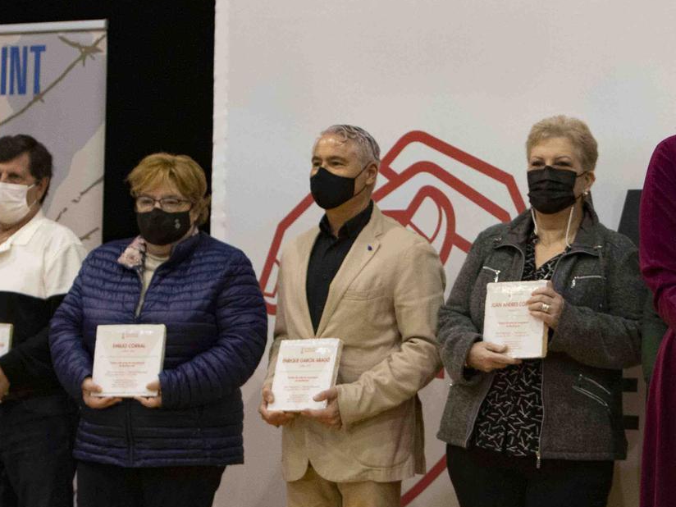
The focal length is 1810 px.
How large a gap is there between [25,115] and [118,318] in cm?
111

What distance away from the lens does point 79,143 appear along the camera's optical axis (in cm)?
568

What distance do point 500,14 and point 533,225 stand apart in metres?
0.66

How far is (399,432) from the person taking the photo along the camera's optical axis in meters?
4.76

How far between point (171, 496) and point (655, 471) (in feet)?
6.85

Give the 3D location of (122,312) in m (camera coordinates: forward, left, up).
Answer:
(4.95, 0.59, -0.16)

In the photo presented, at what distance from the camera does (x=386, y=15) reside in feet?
16.9

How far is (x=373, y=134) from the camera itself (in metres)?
5.16

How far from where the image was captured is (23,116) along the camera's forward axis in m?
5.80

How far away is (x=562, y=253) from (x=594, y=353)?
30 centimetres

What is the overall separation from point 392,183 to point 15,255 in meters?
1.12

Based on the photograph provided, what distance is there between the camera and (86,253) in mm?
5491

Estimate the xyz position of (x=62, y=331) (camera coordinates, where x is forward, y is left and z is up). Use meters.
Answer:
(4.99, 0.76, -0.22)

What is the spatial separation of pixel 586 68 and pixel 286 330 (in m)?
1.08

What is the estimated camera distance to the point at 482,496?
4551 millimetres

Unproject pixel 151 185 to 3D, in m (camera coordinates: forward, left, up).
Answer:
(4.97, 0.51, 0.18)

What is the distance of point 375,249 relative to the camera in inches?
190

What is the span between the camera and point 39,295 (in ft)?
17.3
